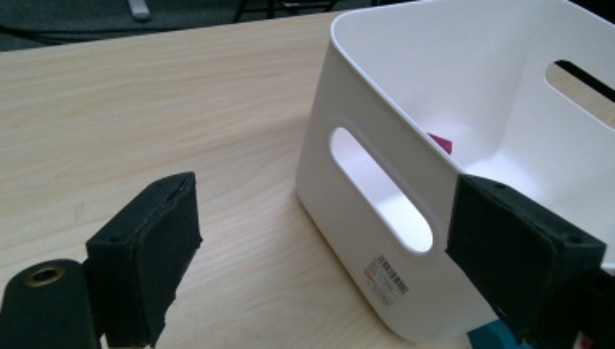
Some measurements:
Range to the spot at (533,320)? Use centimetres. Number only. 7.0
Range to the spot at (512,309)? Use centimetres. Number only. 7.5
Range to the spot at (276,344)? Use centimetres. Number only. 22.4
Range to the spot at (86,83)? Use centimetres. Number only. 33.3
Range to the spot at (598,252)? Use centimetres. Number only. 6.4
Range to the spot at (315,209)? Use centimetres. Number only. 26.4
